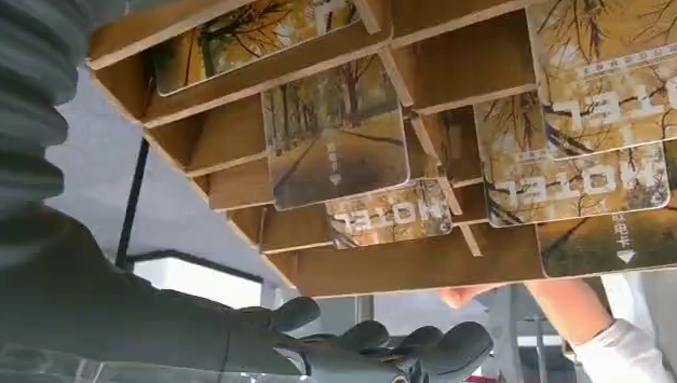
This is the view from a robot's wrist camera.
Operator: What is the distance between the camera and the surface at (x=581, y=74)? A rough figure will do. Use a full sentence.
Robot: The z-distance from the camera to the surface at (x=581, y=74) is 13 centimeters.
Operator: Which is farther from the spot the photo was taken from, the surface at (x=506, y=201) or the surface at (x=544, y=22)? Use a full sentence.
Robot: Measured from the camera, the farther of the surface at (x=506, y=201) and the surface at (x=544, y=22) is the surface at (x=506, y=201).
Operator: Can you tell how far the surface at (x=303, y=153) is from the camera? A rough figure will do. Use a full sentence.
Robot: Relative to the camera, the surface at (x=303, y=153) sits at a depth of 17 centimeters.
